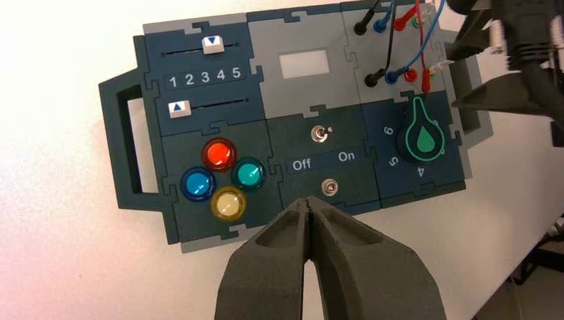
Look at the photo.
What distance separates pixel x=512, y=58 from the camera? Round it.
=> 0.19 m
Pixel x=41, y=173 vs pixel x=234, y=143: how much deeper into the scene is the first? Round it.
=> 0.05 m
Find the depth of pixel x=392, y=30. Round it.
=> 0.30 m
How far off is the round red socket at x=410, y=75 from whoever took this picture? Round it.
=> 0.33 m
